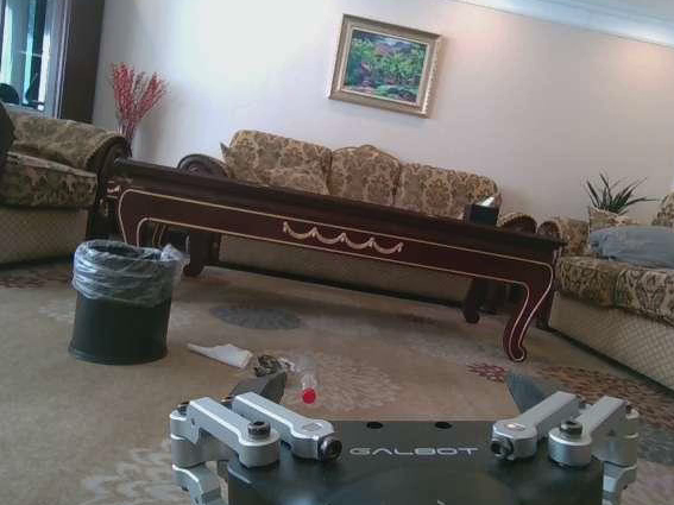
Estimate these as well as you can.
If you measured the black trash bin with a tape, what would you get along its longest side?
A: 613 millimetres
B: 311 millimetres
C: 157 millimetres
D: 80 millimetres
B: 311 millimetres
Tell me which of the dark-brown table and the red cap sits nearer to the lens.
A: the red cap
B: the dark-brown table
A: the red cap
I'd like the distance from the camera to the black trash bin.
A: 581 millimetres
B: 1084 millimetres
B: 1084 millimetres
